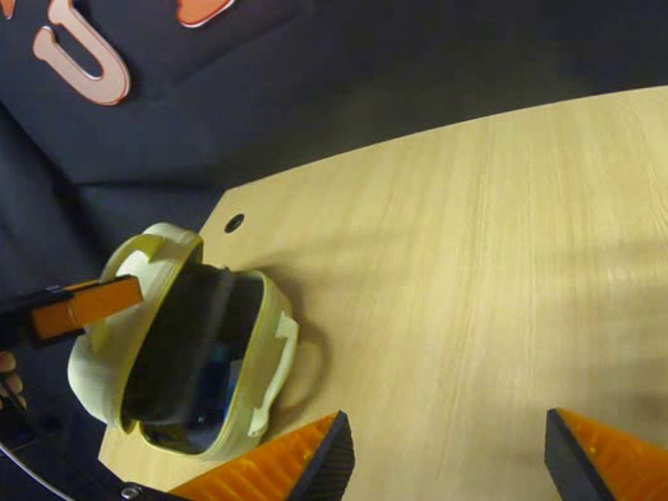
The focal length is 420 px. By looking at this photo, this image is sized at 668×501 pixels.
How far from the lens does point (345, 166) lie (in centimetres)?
77.2

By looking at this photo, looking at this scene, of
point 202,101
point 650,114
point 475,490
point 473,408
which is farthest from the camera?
point 202,101

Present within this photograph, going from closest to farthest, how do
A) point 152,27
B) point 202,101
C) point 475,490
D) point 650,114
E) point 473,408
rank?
point 475,490 < point 473,408 < point 650,114 < point 152,27 < point 202,101

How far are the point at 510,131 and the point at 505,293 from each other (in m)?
0.326

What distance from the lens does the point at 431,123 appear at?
0.623 m

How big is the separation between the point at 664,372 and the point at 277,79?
0.685 m

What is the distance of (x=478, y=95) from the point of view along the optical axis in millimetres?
536

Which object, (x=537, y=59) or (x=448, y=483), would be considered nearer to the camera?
(x=448, y=483)

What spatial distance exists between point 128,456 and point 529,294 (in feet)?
2.350

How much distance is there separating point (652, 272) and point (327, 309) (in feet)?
1.335

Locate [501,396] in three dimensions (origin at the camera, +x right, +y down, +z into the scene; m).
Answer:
(0.149, 0.158, 0.336)

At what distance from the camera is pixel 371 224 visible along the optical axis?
24.31 inches

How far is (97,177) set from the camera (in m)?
1.026

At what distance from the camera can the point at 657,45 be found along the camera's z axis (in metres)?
0.322

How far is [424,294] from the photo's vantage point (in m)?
0.474

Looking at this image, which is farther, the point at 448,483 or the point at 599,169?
the point at 599,169

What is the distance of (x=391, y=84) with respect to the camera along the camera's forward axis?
56.1cm

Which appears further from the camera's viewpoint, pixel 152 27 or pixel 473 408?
pixel 152 27

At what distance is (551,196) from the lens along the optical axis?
452 mm

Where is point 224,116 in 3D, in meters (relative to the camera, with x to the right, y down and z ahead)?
(-0.223, -0.283, 0.732)

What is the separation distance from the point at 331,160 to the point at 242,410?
58.5 cm

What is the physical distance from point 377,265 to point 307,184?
1.081 ft

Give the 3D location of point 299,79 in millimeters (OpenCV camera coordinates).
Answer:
(-68, -305, 604)
